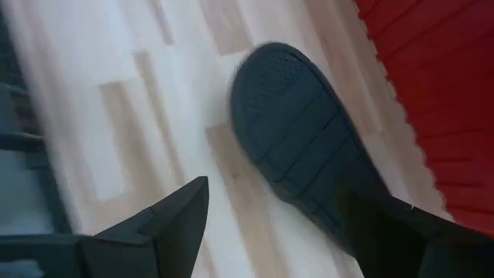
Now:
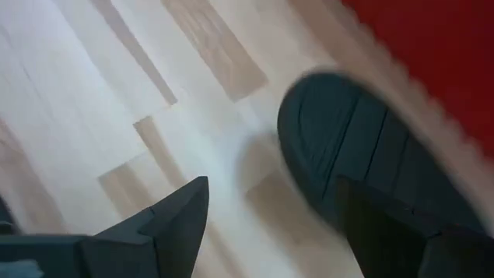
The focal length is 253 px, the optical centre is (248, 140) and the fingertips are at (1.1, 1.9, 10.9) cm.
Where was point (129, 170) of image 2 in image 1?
[121, 87]
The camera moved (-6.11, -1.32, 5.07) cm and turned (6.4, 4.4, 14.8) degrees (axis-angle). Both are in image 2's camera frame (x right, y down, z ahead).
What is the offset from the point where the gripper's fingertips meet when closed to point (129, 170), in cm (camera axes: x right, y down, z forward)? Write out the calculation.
Same point in image 1: (121, 87)
Lens distortion: small
Corrected for the turn = (121, 87) rotated by (-6.4, -4.4, -14.8) degrees = (91, 152)
Parallax in x = 91 - 129 = -38 px
Pixels from centre = 91 - 248 = -157 px
Depth = (focal length · move right - pixels from centre · move ahead) / parallax = (253 · (-6.11) - (-157) · 5.07) / (-38) = (-1545.83 - (-795.99)) / (-38) = -749.84 / (-38) = 19.7 cm
Right of the camera = (x - centre x) · depth / focal length = (129 - 248) · 19.7 / 253 = -9.3 cm
Down from the camera = (y - centre y) · depth / focal length = (170 - 140) · 19.7 / 253 = 2.3 cm
Offset = (right, down, depth) - fingertips = (-9.3, 2.3, 19.7) - (1.1, 1.9, 10.9) = (-10.4, 0.4, 8.8) cm
Would closing now pinch that exact spot? no
